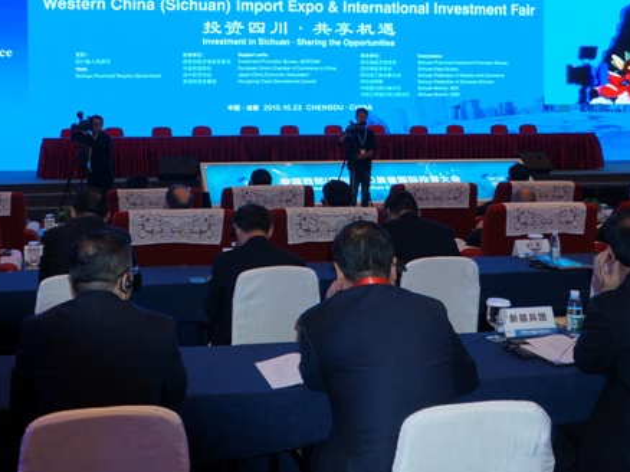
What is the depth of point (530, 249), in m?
5.344
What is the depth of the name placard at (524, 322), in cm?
366.0
